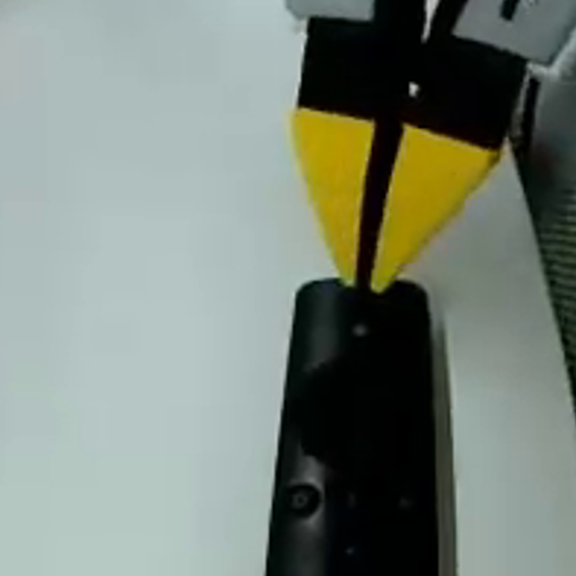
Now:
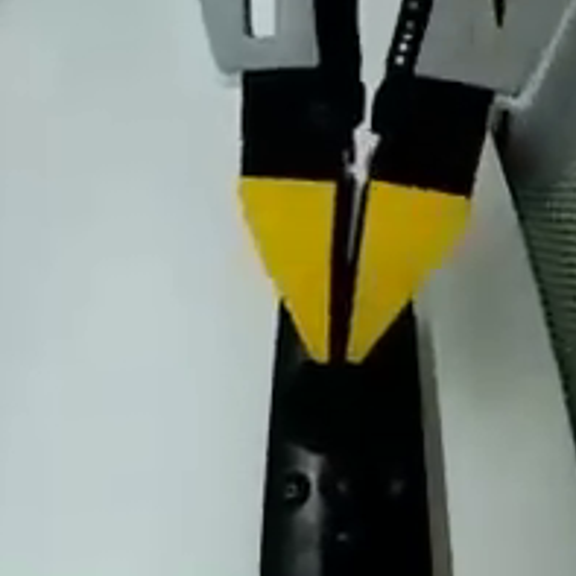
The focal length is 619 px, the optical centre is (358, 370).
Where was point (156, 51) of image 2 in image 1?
[175, 45]
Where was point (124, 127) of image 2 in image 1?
[141, 122]
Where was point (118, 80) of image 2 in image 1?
[136, 74]
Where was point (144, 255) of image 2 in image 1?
[159, 253]
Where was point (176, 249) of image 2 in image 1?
[191, 248]
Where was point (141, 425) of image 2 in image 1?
[151, 425]
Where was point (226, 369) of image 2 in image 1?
[238, 371]
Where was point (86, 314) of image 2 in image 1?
[98, 311]
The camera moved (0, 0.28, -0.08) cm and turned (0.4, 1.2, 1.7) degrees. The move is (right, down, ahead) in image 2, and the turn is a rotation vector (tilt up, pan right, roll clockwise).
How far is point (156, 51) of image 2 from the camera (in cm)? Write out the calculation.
In image 1: (175, 45)
Lens distortion: too large to triangulate
Depth ≈ 29.6 cm
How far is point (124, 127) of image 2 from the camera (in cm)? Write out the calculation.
In image 1: (141, 122)
Lens distortion: too large to triangulate
Depth ≈ 25.1 cm
